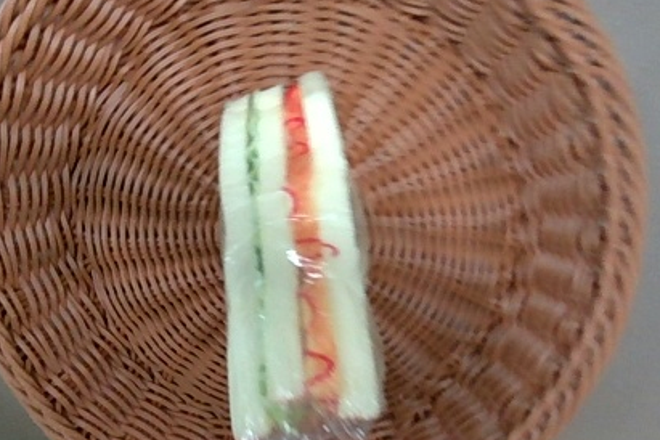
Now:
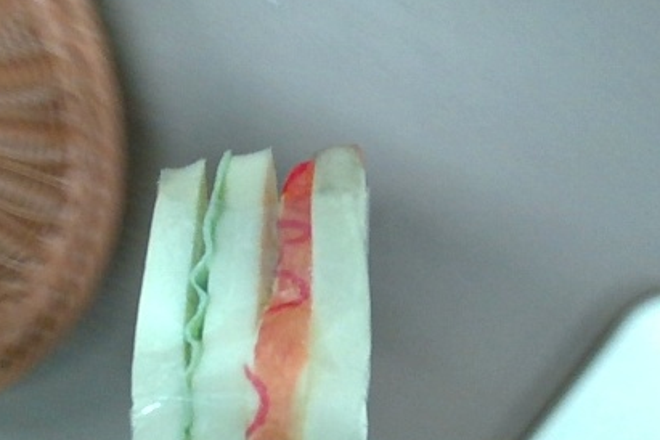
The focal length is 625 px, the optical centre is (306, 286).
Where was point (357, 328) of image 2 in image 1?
moved
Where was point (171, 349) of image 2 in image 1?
moved
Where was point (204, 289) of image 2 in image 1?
moved
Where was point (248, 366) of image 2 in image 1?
moved
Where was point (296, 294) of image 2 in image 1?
moved
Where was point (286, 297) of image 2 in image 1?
moved
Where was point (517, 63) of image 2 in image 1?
out of view
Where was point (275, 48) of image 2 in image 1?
out of view
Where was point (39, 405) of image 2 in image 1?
out of view
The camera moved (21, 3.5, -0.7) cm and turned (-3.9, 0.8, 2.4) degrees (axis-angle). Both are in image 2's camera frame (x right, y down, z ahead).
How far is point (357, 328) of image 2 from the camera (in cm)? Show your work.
In image 1: it moved, so can't triangulate
Depth by eye ≈ 12.3 cm
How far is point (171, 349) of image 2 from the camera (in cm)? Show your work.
In image 1: it moved, so can't triangulate
Depth by eye ≈ 12.4 cm
